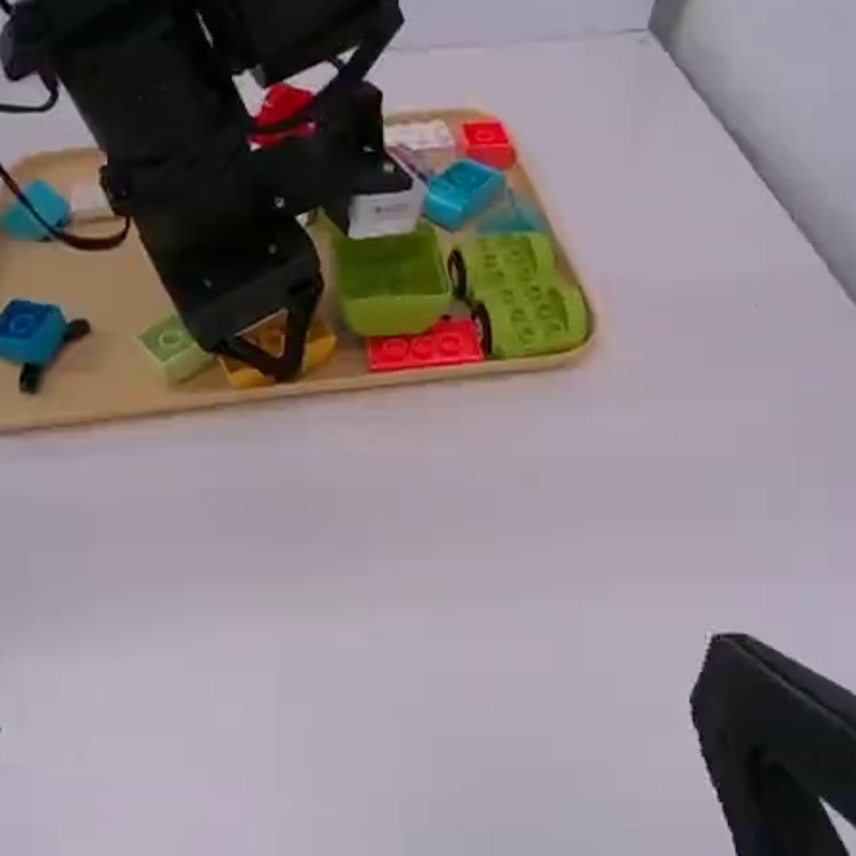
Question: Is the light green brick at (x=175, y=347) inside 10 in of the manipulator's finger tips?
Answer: no

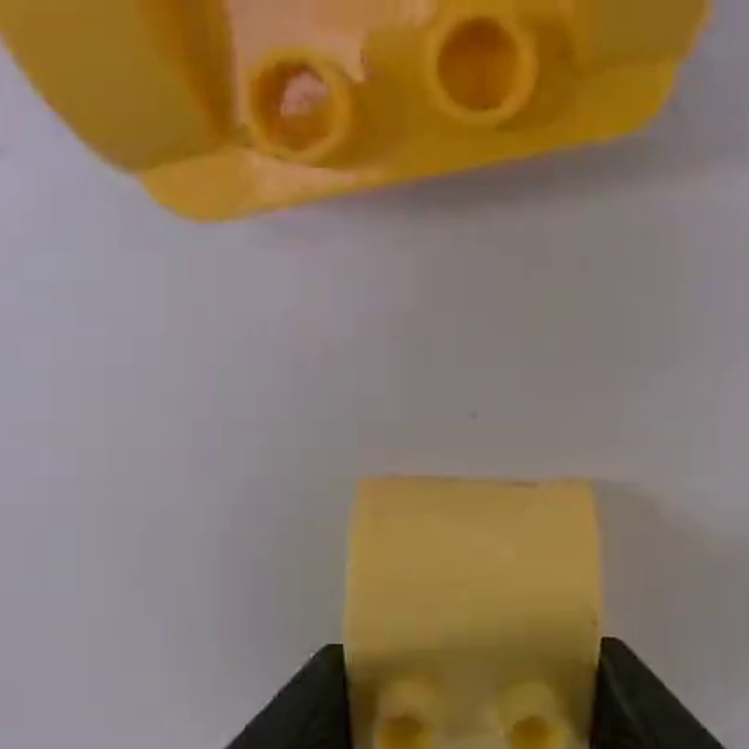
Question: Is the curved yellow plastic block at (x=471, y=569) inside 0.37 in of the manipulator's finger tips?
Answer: no

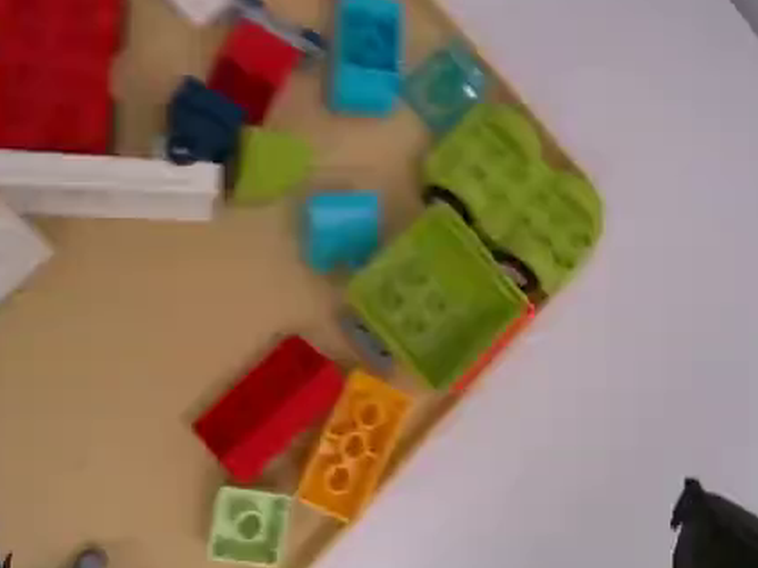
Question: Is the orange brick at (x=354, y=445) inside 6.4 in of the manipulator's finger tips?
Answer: no

